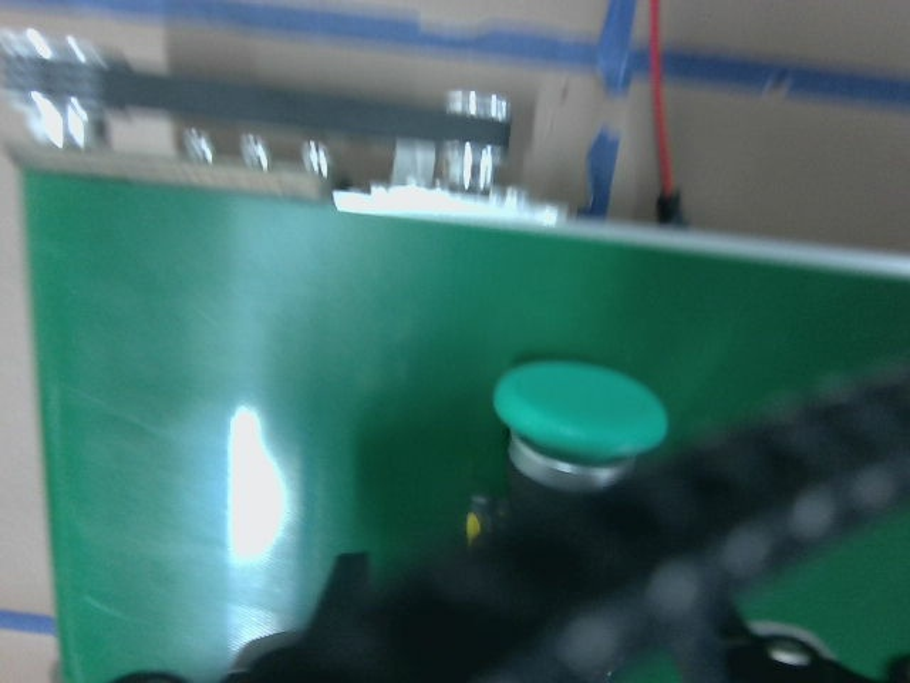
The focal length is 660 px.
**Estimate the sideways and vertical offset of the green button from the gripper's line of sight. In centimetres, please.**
Right 1.8 centimeters, up 4.1 centimeters

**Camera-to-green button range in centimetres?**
Around 15.9 centimeters

